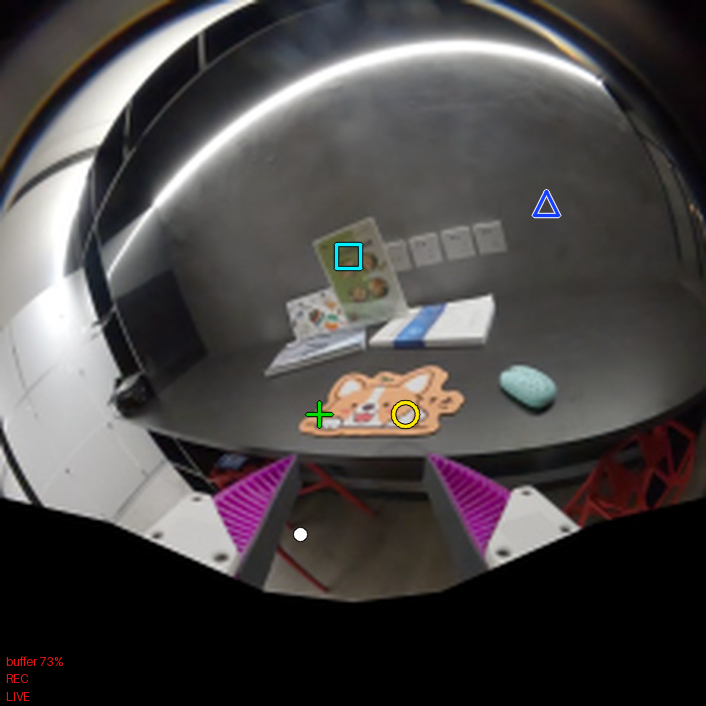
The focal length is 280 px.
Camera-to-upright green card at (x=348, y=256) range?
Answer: Roughly 80.2cm.
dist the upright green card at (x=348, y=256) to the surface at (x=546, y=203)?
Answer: Roughly 65.1cm.
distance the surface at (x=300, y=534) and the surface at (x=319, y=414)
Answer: Roughly 129.3cm.
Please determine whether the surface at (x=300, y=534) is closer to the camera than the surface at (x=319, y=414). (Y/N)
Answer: N.
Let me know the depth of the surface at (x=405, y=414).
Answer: Roughly 43.5cm.
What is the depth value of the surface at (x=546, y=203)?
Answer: Roughly 56.4cm.
